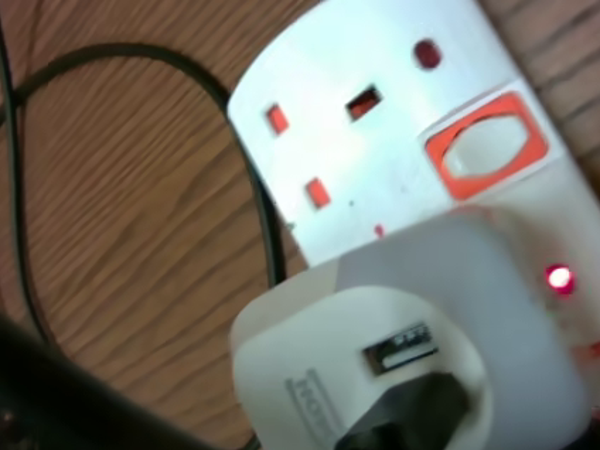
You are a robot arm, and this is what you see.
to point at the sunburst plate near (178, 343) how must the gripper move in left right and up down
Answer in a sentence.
No sunburst plate in view, so I can't say.
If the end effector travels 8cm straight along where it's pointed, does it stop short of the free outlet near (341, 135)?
nope
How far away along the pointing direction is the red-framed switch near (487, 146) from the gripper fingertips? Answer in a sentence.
Only counting the approach direction, the red-framed switch near (487, 146) is forward of the fingertip plane by 2.5cm.
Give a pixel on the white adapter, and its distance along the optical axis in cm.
(405, 340), 7.5cm
